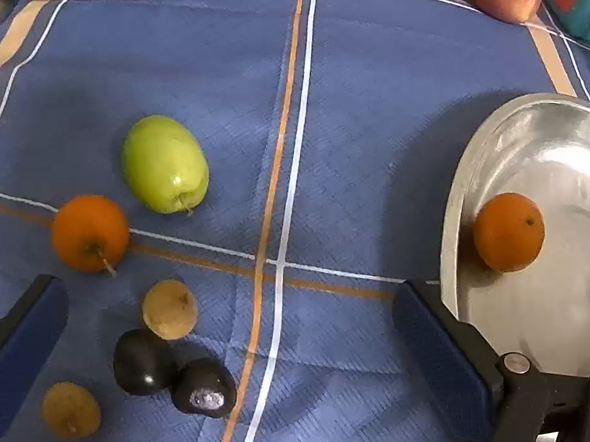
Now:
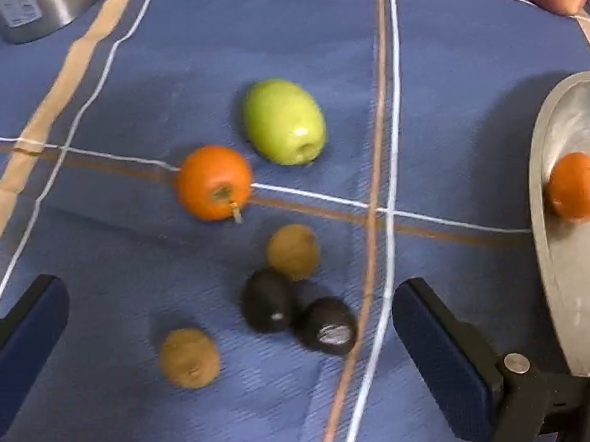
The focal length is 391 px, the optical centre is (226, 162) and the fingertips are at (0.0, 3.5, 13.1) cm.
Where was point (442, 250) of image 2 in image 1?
[339, 306]
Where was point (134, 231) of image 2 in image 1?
[22, 278]
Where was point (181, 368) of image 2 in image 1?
[61, 422]
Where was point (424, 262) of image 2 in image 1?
[318, 318]
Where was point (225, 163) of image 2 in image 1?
[96, 215]
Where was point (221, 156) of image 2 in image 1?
[92, 207]
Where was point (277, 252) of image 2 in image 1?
[151, 310]
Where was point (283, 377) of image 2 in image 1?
[163, 434]
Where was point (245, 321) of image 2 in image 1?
[117, 382]
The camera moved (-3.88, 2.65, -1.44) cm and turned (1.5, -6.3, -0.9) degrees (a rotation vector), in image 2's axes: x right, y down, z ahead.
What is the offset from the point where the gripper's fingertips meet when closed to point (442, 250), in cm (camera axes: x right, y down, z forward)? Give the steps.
Match in image 1: (339, 306)
Lens distortion: large, but it mostly cancels out here
Without the rotation = (339, 306) rotated by (-1.5, 6.3, 0.9) degrees = (386, 326)
Parallax in y = 326 - 250 = 76 px
Pixels from centre = 326 - 162 = 164 px
Depth = (focal length * move down - pixels from centre * move ahead) / parallax = (391 * 2.65 - 164 * (-1.44)) / 76 = (1036.15 - (-236.16)) / 76 = 1272.31 / 76 = 16.7 cm
Right of the camera: about 10.5 cm
Down from the camera: about 4.3 cm
Offset = (right, down, depth) - fingertips = (10.5, 4.3, 16.7) - (0.0, 3.5, 13.1) = (10.5, 0.8, 3.6) cm
Would the fingertips close on that exact spot? no
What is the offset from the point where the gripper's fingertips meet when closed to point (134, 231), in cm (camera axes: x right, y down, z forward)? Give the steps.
Match in image 1: (22, 278)
Lens distortion: too large to triangulate
Depth: about 20.1 cm
Right of the camera: about -4.9 cm
Down from the camera: about 3.7 cm
Offset = (right, down, depth) - fingertips = (-4.9, 3.7, 20.1) - (0.0, 3.5, 13.1) = (-4.9, 0.2, 7.0) cm
Would the fingertips close on that exact spot? no
